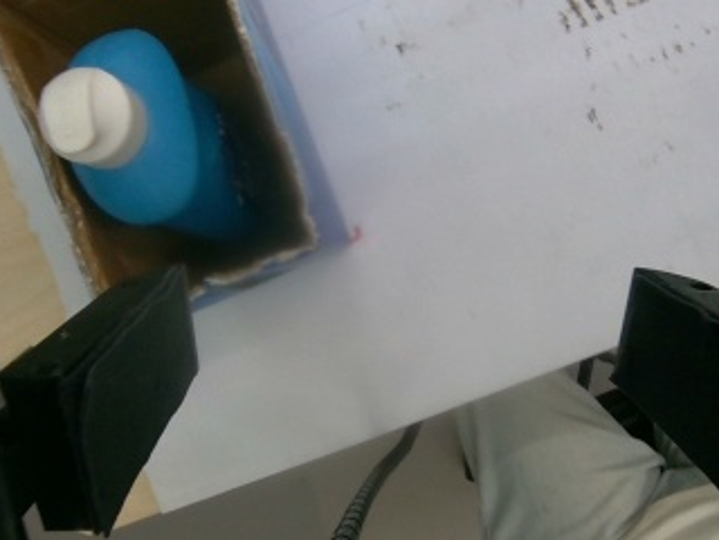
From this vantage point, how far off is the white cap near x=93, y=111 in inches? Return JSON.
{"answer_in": 6.1}
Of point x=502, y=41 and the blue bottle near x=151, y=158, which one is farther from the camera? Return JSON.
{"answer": "point x=502, y=41"}
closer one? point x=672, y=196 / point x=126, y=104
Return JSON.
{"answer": "point x=126, y=104"}
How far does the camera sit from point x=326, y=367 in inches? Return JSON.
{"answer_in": 14.3}
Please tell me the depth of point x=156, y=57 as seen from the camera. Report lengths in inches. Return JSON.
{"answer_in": 7.3}
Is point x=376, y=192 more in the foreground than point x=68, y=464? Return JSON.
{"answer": false}
